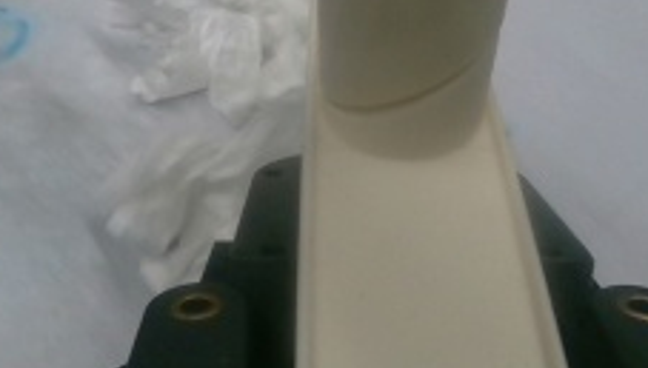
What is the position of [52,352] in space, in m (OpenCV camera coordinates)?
(-0.071, 0.044, 0.162)

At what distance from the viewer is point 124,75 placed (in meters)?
0.232

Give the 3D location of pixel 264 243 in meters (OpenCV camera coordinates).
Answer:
(-0.008, 0.008, 0.087)

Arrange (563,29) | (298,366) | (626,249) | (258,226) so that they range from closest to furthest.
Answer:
(298,366)
(258,226)
(626,249)
(563,29)

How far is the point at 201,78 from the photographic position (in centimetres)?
23.0

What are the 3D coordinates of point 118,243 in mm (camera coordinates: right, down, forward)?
(-61, 18, 184)

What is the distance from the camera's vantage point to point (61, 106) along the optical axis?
22.1 centimetres

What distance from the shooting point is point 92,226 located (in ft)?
0.617

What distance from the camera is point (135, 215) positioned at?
0.190 meters

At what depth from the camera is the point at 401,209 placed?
86mm

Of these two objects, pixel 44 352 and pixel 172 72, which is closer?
pixel 44 352

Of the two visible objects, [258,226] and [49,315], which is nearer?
[258,226]

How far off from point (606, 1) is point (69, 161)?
0.226 metres

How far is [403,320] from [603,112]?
180 mm

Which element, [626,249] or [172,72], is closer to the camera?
[626,249]

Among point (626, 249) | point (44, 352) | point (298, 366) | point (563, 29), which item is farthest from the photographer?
point (563, 29)

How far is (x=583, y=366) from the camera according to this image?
0.235ft

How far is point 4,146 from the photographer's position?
0.686ft

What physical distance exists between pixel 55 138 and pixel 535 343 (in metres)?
0.185

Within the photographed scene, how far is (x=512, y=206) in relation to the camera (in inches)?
3.35

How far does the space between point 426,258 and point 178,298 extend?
31 millimetres

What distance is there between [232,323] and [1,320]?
0.127 m
